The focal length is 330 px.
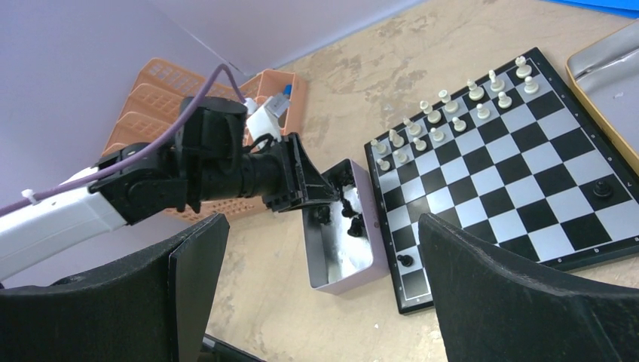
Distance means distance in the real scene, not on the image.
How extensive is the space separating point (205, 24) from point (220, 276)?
66.4 cm

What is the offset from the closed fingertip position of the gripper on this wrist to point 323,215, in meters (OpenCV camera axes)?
(-0.002, 0.035, 0.420)

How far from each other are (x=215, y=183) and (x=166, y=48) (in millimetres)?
683

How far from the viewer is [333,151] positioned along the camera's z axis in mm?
638

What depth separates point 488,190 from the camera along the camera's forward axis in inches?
15.72

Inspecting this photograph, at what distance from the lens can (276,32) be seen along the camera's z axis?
85.0 centimetres

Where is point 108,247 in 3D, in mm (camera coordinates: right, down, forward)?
(-488, 137, 727)

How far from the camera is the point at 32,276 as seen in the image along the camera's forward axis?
63.0cm

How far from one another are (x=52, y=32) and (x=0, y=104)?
18.7cm

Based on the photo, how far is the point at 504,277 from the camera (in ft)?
0.256

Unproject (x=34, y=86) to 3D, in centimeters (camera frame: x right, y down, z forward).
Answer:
(-59.2, -20.3, 65.6)

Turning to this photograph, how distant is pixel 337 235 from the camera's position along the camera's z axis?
1.793 ft

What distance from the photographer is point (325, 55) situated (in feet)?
2.609

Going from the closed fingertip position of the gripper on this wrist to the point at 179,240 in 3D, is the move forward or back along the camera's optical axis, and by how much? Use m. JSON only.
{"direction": "back", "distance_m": 0.042}

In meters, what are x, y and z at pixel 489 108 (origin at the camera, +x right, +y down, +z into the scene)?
(0.222, -0.106, 0.441)

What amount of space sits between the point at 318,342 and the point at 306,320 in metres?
0.043

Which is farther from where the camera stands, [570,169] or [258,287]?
[258,287]

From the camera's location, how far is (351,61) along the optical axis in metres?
0.720

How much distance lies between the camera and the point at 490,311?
0.085m

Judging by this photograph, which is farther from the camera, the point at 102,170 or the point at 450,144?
the point at 450,144

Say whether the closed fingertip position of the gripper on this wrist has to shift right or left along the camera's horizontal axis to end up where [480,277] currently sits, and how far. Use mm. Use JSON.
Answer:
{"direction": "right", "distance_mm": 45}

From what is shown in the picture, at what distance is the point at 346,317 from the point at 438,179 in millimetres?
237

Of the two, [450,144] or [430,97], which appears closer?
[450,144]

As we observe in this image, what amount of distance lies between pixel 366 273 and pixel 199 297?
13.88 inches

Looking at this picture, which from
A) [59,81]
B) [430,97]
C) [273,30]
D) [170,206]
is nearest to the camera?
[170,206]

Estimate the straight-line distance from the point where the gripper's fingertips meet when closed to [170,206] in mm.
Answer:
257

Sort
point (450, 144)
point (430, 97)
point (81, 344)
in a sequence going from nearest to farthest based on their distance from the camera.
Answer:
point (81, 344) → point (450, 144) → point (430, 97)
